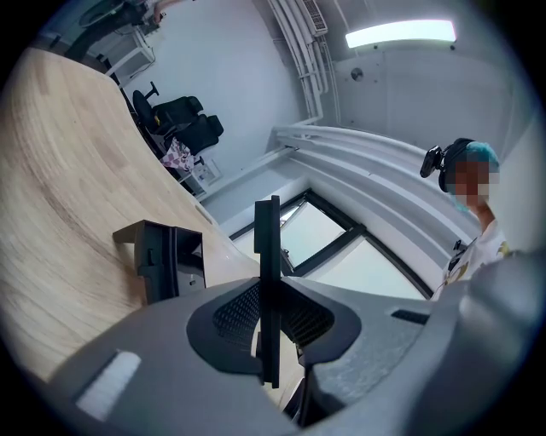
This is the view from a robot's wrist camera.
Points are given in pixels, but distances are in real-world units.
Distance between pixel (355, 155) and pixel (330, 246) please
0.93 metres
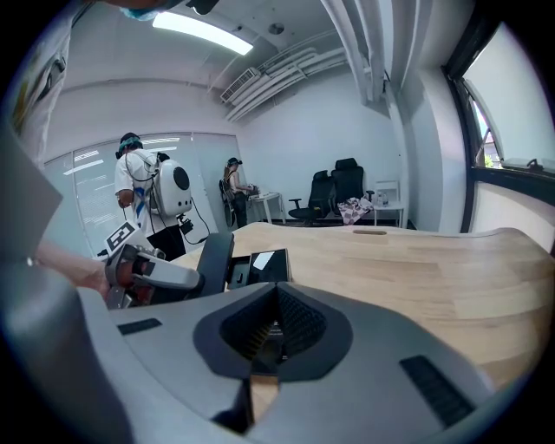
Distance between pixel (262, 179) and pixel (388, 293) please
3.16 metres
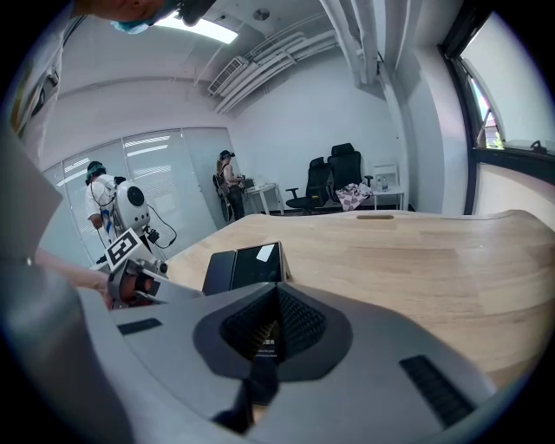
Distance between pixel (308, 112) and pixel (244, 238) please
2.47 metres
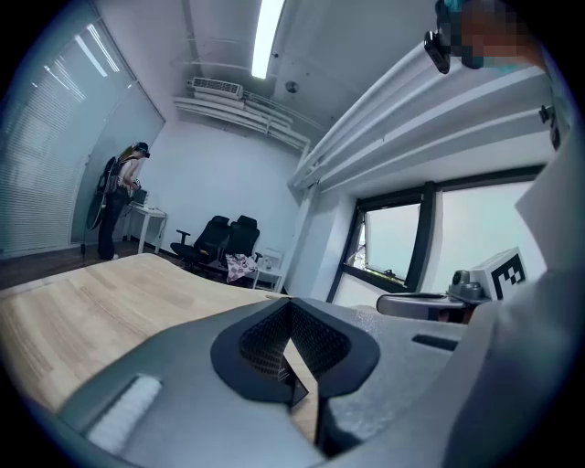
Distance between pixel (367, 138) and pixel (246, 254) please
2.25 metres
